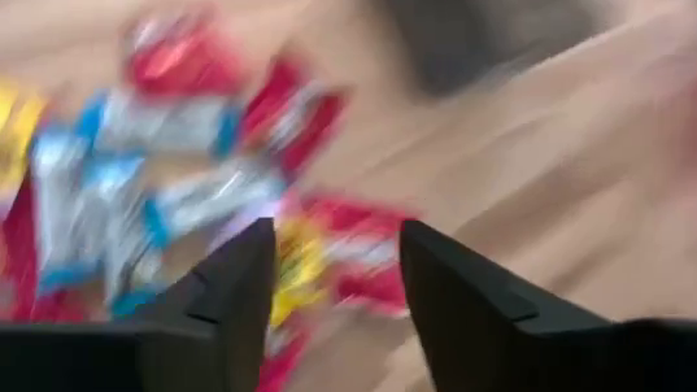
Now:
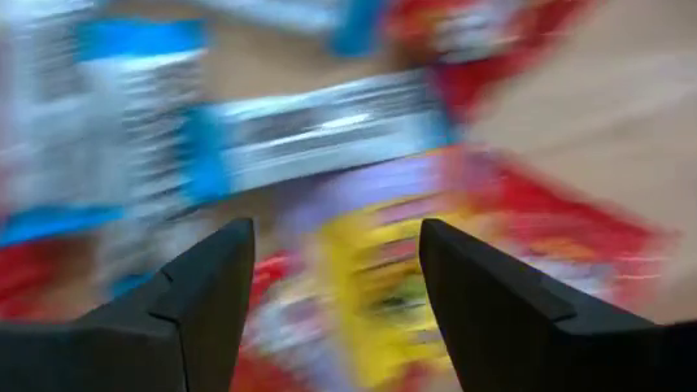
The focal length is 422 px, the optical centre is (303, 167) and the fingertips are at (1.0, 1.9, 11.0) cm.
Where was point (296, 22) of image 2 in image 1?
[193, 144]
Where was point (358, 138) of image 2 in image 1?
[239, 195]
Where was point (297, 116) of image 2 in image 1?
[204, 190]
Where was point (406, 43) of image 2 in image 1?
[252, 144]
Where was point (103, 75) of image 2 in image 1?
[93, 189]
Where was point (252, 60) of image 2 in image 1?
[173, 167]
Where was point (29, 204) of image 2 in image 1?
[59, 265]
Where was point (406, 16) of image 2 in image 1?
[250, 130]
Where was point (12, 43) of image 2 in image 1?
[43, 179]
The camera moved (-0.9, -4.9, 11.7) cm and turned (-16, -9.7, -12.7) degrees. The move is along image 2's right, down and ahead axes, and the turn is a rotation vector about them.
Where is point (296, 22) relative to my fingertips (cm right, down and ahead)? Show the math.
Same point in image 1: (193, 144)
Lens distortion: small, but the shift is too small to rely on once the turn is undone
Depth by eye: about 13.8 cm
Right of the camera = (x - centre x) * depth / focal length = (296 - 303) * 13.8 / 422 = -0.2 cm
Down from the camera = (y - centre y) * depth / focal length = (22 - 167) * 13.8 / 422 = -4.7 cm
Offset = (right, down, depth) - fingertips = (-0.2, -4.7, 13.8) - (1.0, 1.9, 11.0) = (-1.2, -6.6, 2.8) cm
Between the fingers? no
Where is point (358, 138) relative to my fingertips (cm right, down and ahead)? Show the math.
Same point in image 1: (239, 195)
Lens distortion: small
Without the rotation = (239, 195) rotated by (16, 9.7, 12.7) degrees = (319, 70)
Parallax in y = 70 - 138 = -68 px
Pixels from centre = 70 - 167 = -97 px
Depth = (focal length * move down - pixels from centre * move ahead) / parallax = (422 * (-4.9) - (-97) * 11.7) / (-68) = (-2067.8 - (-1134.9)) / (-68) = -932.9 / (-68) = 13.7 cm
Right of the camera = (x - centre x) * depth / focal length = (358 - 303) * 13.7 / 422 = 1.8 cm
Down from the camera = (y - centre y) * depth / focal length = (138 - 167) * 13.7 / 422 = -0.9 cm
Offset = (right, down, depth) - fingertips = (1.8, -0.9, 13.7) - (1.0, 1.9, 11.0) = (0.8, -2.8, 2.7) cm
Between the fingers? no
